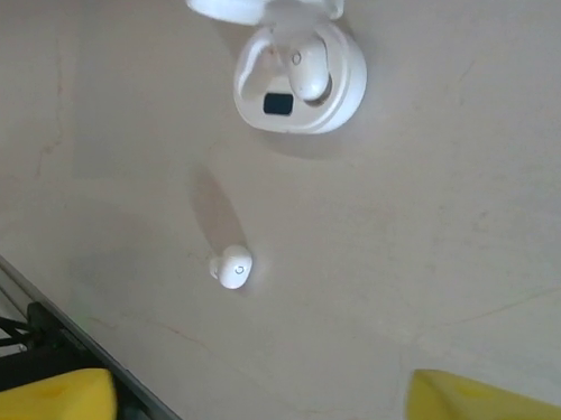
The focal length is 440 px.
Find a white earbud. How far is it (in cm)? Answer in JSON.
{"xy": [230, 268], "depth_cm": 20.9}
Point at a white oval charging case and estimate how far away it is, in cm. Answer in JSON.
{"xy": [255, 5], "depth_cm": 15.6}
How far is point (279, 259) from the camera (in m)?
0.201
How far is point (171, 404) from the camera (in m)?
0.277
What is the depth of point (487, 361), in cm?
14.0
